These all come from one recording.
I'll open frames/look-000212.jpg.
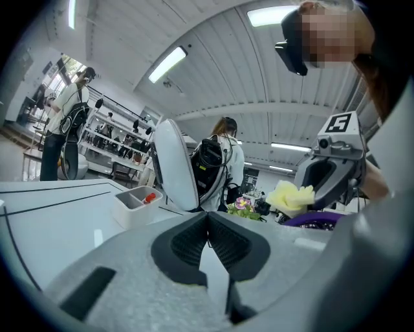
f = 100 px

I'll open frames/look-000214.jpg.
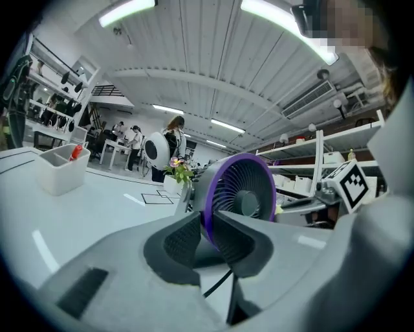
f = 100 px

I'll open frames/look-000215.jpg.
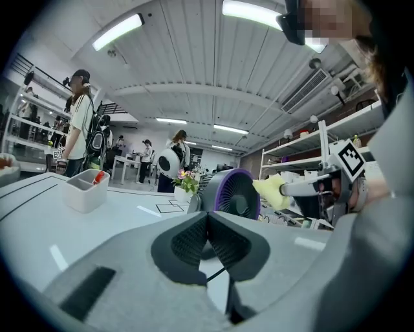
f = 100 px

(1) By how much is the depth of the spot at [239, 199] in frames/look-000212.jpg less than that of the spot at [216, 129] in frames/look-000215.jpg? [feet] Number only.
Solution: 12.5
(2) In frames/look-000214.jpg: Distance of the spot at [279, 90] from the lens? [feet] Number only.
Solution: 4.9
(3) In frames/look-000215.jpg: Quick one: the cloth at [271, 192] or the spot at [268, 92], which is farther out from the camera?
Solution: spot at [268, 92]
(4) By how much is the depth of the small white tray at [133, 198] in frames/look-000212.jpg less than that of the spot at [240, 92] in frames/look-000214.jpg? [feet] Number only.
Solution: 5.4
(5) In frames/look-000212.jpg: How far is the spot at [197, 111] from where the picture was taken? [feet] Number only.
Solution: 9.9
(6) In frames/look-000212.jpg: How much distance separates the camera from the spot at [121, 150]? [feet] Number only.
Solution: 7.1
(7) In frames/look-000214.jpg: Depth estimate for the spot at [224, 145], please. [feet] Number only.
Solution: 16.2
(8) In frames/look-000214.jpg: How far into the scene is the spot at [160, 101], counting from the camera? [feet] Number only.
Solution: 10.8
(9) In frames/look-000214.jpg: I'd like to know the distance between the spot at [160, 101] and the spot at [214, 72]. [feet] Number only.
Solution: 8.7
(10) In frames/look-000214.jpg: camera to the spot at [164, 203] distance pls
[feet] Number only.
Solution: 0.9
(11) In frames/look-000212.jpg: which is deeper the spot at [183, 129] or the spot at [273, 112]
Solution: spot at [183, 129]
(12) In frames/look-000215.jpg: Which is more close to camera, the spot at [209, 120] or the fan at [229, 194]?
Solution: fan at [229, 194]
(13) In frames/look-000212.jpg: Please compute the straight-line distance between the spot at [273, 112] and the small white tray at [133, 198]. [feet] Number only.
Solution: 9.5
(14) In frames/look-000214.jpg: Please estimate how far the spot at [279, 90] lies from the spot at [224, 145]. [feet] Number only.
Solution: 11.7
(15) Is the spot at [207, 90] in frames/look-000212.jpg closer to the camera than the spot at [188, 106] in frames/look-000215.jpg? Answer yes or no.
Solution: yes
